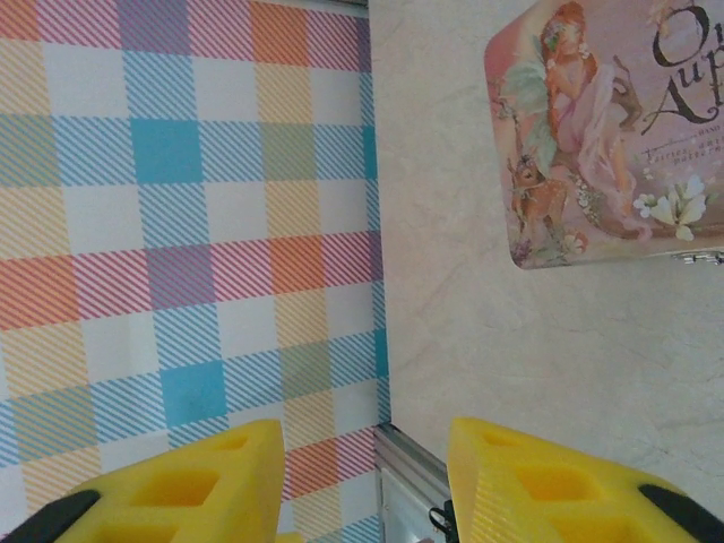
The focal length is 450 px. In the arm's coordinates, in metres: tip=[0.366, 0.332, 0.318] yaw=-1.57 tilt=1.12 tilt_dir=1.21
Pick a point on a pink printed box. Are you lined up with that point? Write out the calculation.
Pink printed box: pixel (606, 87)
Where the gripper would land if it went straight down: right of the picture
Offset right in the picture ≈ -0.099 m
Offset up in the picture ≈ 0.119 m
Picture right, in the arm's axes = (cos(yaw), sin(yaw)) = (cos(-1.57), sin(-1.57)) = (0.001, -1.000)
Picture up, in the arm's axes = (-sin(yaw), cos(yaw)) = (1.000, 0.001)
Move = offset right · picture right + offset up · picture up = -0.099 · (0.001, -1.000) + 0.119 · (1.000, 0.001) = (0.119, 0.099) m
Goal = tip + move = (0.366, 0.332) + (0.119, 0.099) = (0.485, 0.431) m
Length of the move = √(0.119² + 0.099²) = 0.155 m
Lined up (within 0.02 m)? 0.155 ≥ 0.02, so no
